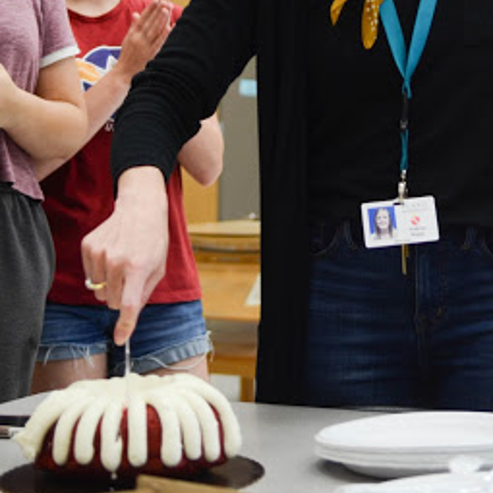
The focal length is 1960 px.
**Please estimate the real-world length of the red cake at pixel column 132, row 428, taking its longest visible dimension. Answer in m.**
~0.21m

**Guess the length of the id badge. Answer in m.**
~0.09m

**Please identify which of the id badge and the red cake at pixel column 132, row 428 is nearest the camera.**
the red cake

